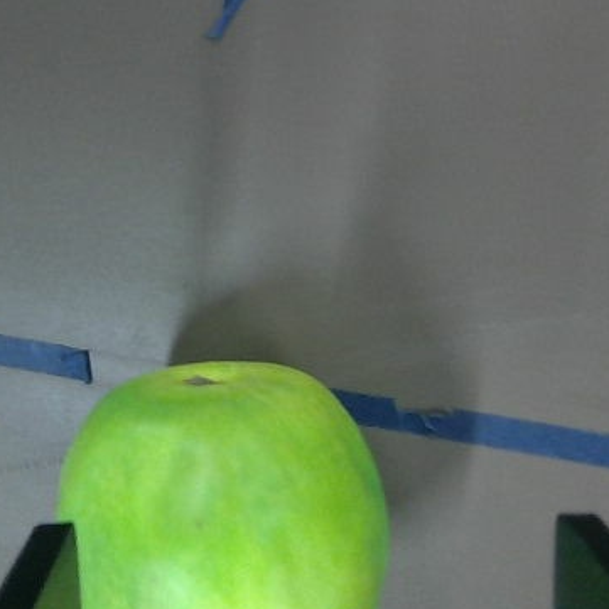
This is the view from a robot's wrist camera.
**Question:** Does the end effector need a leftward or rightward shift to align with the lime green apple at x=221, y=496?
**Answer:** Left.

